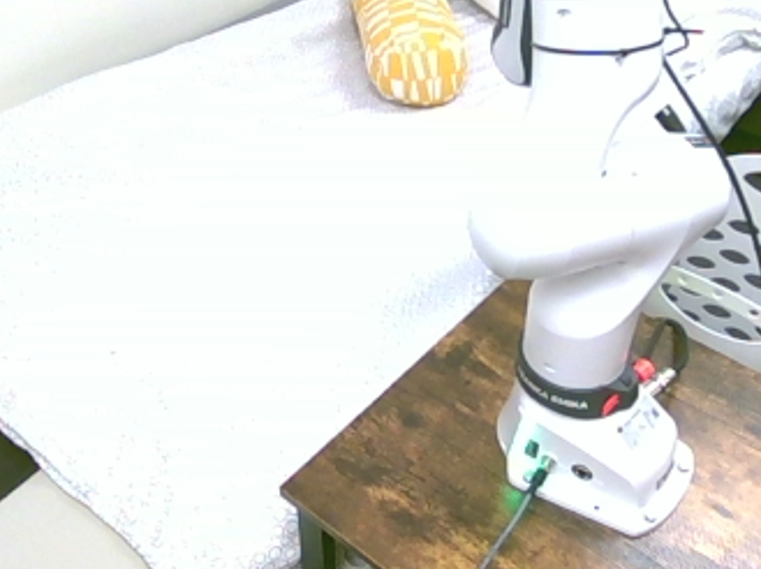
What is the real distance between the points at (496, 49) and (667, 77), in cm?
27.5
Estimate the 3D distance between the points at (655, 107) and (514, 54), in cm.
25.6
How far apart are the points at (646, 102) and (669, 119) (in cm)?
4.3
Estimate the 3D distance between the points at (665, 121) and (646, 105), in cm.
3.7
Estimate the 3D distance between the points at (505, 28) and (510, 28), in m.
0.01
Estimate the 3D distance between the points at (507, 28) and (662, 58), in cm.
28.4
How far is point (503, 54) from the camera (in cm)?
114.6
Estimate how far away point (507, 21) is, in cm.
109.7
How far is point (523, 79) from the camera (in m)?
1.15
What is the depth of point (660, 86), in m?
1.27
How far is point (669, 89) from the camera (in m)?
1.27
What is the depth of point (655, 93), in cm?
126.8
